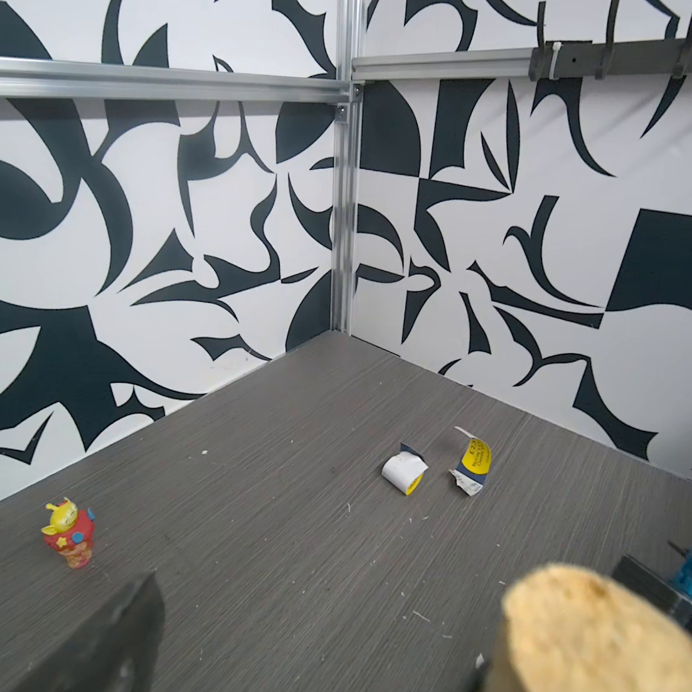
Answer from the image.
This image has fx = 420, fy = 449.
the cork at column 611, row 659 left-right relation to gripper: Right.
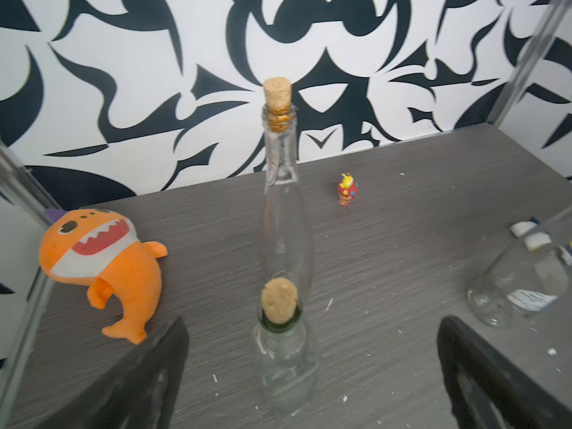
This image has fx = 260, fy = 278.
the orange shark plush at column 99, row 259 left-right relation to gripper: Left.
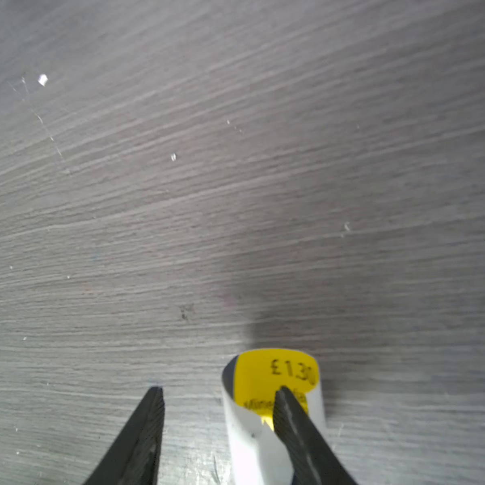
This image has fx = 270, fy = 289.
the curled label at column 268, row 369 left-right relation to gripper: Right.
